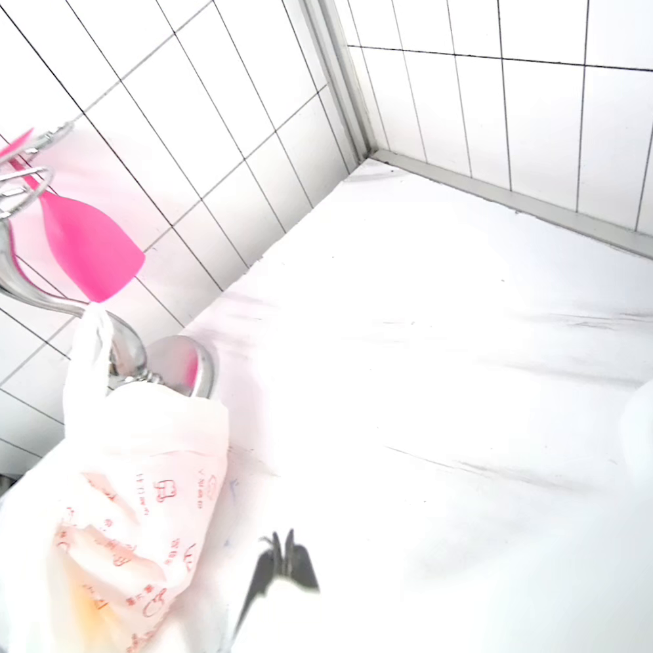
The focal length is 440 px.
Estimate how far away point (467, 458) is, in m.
0.362
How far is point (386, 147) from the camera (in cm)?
66.6
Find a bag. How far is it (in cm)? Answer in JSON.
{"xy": [104, 518], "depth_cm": 33.3}
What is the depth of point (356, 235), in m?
0.585
